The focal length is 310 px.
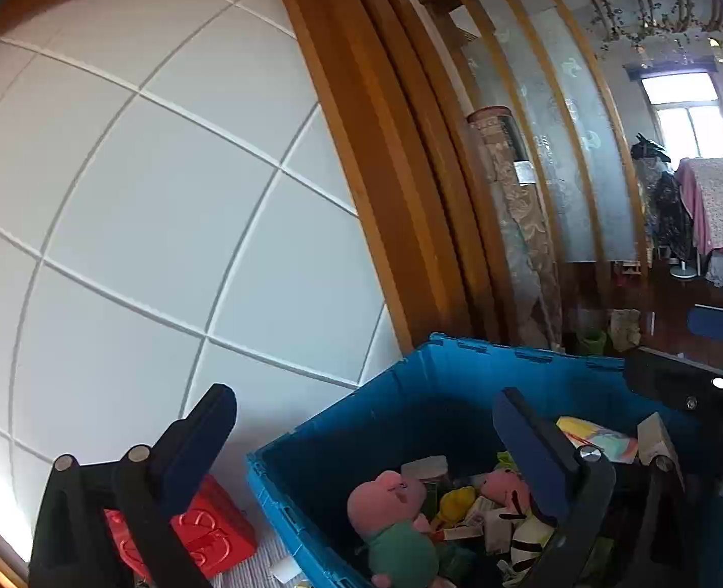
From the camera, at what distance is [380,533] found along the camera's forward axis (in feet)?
0.967

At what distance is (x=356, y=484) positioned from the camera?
46.2 cm

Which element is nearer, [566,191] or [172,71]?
[172,71]

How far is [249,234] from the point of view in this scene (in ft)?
2.113

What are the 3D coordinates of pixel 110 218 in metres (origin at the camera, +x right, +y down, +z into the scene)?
(-0.504, -0.155, 0.458)

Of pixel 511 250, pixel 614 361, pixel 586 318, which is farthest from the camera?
pixel 586 318

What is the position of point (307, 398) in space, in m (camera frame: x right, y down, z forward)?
(-0.133, 0.256, 0.726)

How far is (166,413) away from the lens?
52.6 cm

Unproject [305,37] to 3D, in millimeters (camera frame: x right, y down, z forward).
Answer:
(-144, -664, 590)

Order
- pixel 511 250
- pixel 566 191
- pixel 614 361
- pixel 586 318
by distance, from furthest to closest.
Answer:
pixel 586 318, pixel 566 191, pixel 511 250, pixel 614 361

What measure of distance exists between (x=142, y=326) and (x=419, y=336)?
65.2 cm

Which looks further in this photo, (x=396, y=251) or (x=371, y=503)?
(x=396, y=251)

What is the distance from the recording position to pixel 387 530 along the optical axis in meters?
0.295

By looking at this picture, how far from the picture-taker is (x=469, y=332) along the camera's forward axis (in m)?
0.851

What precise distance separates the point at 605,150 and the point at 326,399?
54.94 inches

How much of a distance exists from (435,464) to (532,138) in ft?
4.312

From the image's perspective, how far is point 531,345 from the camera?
1.068m

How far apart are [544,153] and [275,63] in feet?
3.717

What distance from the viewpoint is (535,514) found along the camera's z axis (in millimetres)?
242

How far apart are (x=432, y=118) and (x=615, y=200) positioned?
880 mm

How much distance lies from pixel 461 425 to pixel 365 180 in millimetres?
566

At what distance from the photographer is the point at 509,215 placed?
103.2 centimetres

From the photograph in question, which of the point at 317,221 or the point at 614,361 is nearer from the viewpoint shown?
the point at 614,361
